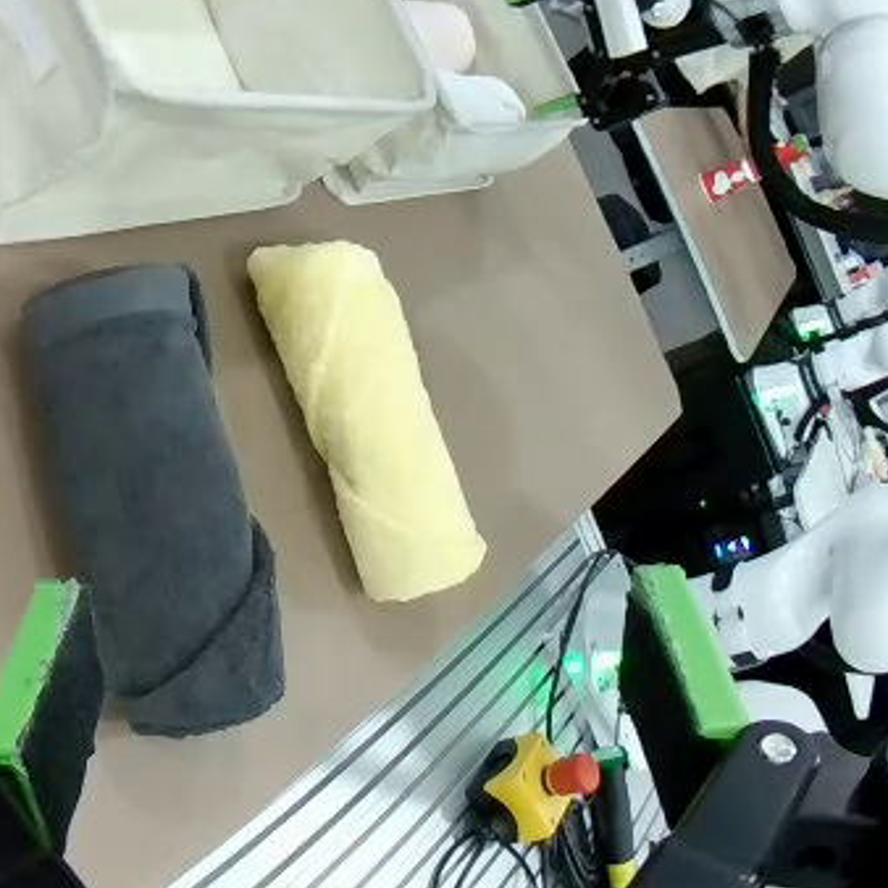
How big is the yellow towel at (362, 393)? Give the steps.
Real size ~ 21.2 cm
Opposite edges: (307, 245), (435, 589)
Size in the image = sqrt((435 - 307)**2 + (589 - 245)**2) = 367 px
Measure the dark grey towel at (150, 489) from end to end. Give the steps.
Real size ~ 20.0 cm
Opposite edges: (93, 277), (216, 728)
Size in the image = sqrt((216 - 93)**2 + (728 - 277)**2) = 467 px
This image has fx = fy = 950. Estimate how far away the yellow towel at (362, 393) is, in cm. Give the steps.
Distance = focal length * real size / size in the image = 950 * 21.2 / 367 = 54.9 cm
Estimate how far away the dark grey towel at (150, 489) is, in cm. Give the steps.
Distance = focal length * real size / size in the image = 950 * 20.0 / 467 = 40.7 cm
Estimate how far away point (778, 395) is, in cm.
202.2
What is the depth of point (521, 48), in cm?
86.4
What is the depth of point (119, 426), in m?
0.392
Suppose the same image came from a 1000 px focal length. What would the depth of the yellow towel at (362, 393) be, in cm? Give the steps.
Distance = focal length * real size / size in the image = 1000 * 21.2 / 367 = 57.8 cm
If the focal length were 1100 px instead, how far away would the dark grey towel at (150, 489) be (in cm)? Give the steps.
Distance = focal length * real size / size in the image = 1100 * 20.0 / 467 = 47.1 cm
